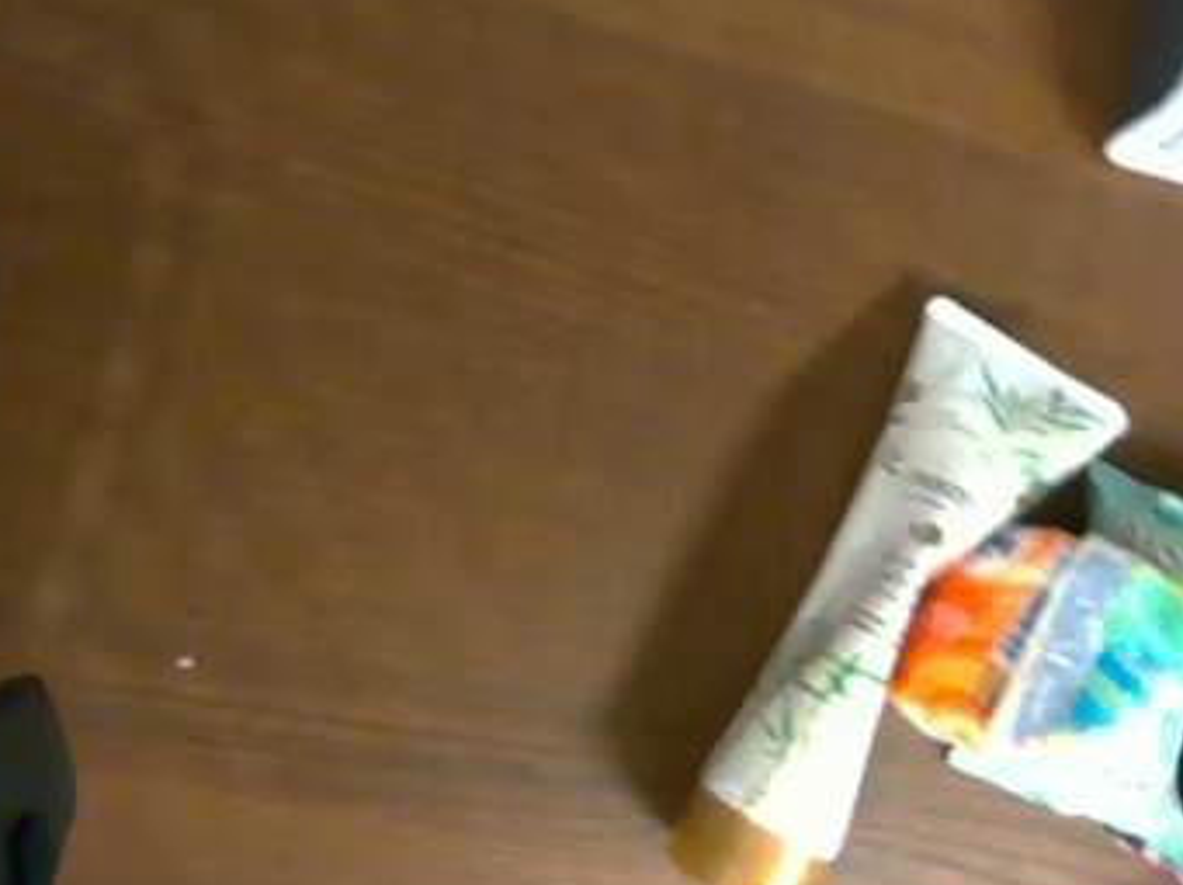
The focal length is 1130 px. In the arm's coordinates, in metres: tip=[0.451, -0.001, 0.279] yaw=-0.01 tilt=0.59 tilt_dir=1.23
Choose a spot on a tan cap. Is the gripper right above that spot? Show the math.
Tan cap: pixel (737, 855)
Where the gripper would land: (443, 519)
Error right in the picture ≈ 0.092 m
Error up in the picture ≈ -0.103 m
Picture right, in the arm's axes = (cos(yaw), sin(yaw)) = (cos(-0.01), sin(-0.01)) = (1.000, -0.010)
Picture up, in the arm's axes = (-sin(yaw), cos(yaw)) = (0.010, 1.000)
Move = error right * picture right + error up * picture up = 0.092 * (1.000, -0.010) + (-0.103) * (0.010, 1.000) = (0.091, -0.104) m
New position = tip + move = (0.451, -0.001) + (0.091, -0.104) = (0.542, -0.105) m
Distance to move = sqrt(0.091^2 + (-0.104)^2) = 0.138 m
Lined up (within 0.02 m)? 0.138 >= 0.02, so no
